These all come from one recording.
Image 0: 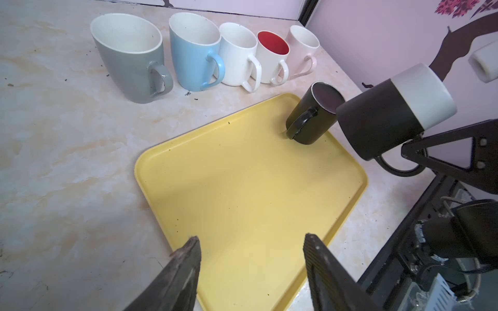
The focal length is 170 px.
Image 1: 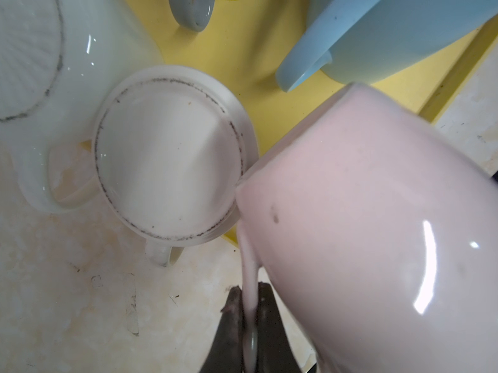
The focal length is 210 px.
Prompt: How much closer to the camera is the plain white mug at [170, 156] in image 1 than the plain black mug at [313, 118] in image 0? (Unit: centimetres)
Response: 21.4

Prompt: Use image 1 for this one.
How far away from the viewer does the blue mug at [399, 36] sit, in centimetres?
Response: 9.4

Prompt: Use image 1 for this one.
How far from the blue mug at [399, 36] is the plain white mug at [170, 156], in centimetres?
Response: 11.5

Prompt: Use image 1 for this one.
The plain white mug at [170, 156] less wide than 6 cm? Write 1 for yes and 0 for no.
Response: 0

